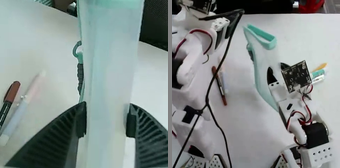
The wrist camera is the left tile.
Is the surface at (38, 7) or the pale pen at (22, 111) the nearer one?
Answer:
pale pen at (22, 111)
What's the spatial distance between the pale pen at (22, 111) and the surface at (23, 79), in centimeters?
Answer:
6.6
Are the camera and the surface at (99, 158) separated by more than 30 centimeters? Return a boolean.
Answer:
false
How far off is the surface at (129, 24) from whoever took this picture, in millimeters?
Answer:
103
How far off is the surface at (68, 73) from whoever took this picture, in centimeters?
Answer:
41.0
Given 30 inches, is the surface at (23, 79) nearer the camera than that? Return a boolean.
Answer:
true
